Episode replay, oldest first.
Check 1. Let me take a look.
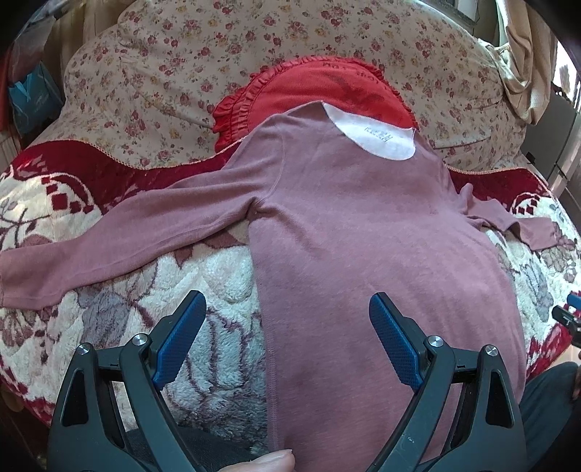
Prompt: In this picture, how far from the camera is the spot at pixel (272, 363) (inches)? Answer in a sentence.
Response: Along the camera's viewing axis, the spot at pixel (272, 363) is 5.5 in out.

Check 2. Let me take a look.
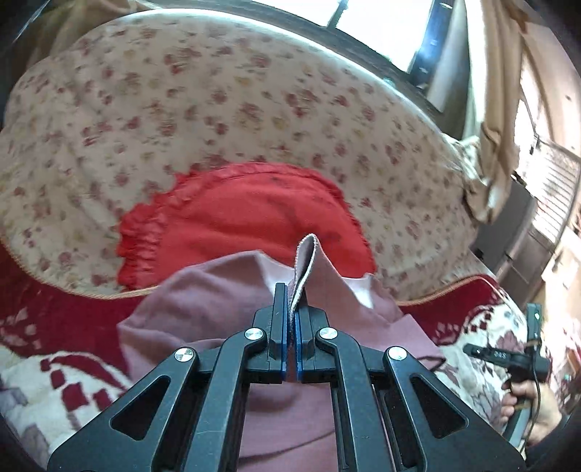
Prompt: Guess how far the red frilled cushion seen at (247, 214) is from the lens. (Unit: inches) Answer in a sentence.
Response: The distance from the camera to the red frilled cushion seen at (247, 214) is 10.2 in.

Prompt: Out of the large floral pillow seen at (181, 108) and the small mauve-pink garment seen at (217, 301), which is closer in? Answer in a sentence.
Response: In the comparison between the large floral pillow seen at (181, 108) and the small mauve-pink garment seen at (217, 301), the closer to the camera is the small mauve-pink garment.

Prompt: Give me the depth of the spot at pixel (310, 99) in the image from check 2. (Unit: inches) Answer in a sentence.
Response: The distance between the lens and the spot at pixel (310, 99) in the image from check 2 is 14.6 in.

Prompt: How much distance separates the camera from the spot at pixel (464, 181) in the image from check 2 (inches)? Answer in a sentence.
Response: The spot at pixel (464, 181) in the image from check 2 has a depth from the camera of 23.1 in.

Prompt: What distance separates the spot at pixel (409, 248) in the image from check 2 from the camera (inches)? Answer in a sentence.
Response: The spot at pixel (409, 248) in the image from check 2 is at a depth of 20.0 in.

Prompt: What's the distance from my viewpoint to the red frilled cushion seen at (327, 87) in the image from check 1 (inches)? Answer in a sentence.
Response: The range from the camera to the red frilled cushion seen at (327, 87) in the image from check 1 is 12.2 in.

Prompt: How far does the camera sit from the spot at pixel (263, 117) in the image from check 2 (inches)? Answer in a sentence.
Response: The distance from the camera to the spot at pixel (263, 117) in the image from check 2 is 13.9 in.

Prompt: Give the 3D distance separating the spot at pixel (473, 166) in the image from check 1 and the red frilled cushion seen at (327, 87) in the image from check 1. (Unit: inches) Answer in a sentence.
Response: The estimated distance from the red frilled cushion seen at (327, 87) in the image from check 1 to the spot at pixel (473, 166) in the image from check 1 is 20.2 in.

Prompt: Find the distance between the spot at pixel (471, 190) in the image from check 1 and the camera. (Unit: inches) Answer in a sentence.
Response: Along the camera's viewing axis, the spot at pixel (471, 190) in the image from check 1 is 13.6 in out.

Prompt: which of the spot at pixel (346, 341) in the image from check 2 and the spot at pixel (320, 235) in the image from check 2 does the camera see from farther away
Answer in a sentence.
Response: Comparing the spot at pixel (320, 235) in the image from check 2 and the spot at pixel (346, 341) in the image from check 2, the more distant object is the spot at pixel (320, 235) in the image from check 2.

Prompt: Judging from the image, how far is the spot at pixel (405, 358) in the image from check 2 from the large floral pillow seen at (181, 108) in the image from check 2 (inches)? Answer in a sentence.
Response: The segment joining the spot at pixel (405, 358) in the image from check 2 and the large floral pillow seen at (181, 108) in the image from check 2 has a length of 16.4 in.

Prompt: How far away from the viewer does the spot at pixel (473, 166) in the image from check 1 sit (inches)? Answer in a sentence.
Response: The distance from the camera to the spot at pixel (473, 166) in the image from check 1 comes out to 18.4 in.

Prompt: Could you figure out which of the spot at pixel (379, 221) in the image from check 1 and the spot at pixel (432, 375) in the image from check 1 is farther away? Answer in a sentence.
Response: Between the spot at pixel (379, 221) in the image from check 1 and the spot at pixel (432, 375) in the image from check 1, the more distant from the lens is the spot at pixel (379, 221) in the image from check 1.

